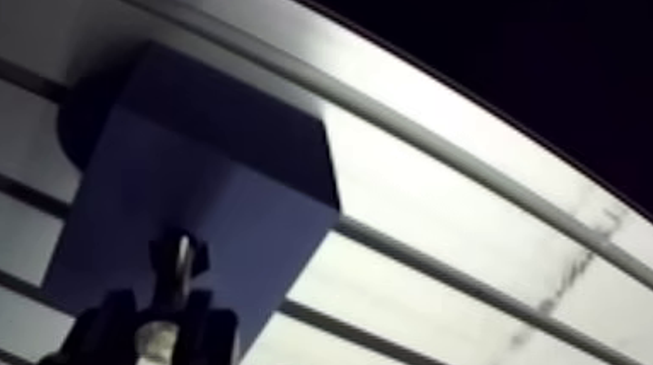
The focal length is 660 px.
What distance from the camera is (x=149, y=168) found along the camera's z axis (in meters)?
0.185

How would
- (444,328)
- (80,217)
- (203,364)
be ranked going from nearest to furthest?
(203,364)
(80,217)
(444,328)

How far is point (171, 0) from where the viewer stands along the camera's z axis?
0.776ft

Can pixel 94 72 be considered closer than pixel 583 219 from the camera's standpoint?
Yes

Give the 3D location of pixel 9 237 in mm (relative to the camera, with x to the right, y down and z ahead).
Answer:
(-143, 23, 270)

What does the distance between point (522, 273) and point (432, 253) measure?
0.159 ft

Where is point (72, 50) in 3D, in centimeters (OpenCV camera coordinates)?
(-9.7, -5.3, 23.6)

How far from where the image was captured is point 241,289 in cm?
20.7

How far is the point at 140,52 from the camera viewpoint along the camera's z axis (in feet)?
0.785

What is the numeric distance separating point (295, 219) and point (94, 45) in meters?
0.109

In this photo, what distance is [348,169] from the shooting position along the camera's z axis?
269 millimetres

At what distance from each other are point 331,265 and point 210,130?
11.6cm

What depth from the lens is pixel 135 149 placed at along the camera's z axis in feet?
0.597

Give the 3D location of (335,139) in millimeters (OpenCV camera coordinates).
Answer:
(3, -17, 262)

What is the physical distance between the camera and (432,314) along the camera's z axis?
30.7cm

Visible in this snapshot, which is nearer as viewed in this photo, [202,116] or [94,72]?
[202,116]

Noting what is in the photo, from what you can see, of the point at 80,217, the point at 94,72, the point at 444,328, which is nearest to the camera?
the point at 80,217

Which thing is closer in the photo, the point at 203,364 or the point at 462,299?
the point at 203,364

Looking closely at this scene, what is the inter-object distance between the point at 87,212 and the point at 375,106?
125 millimetres

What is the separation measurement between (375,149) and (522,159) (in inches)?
2.55

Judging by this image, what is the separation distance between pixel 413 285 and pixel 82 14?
0.186 metres

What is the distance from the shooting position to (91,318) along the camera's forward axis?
0.155 metres

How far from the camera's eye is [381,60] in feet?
0.816
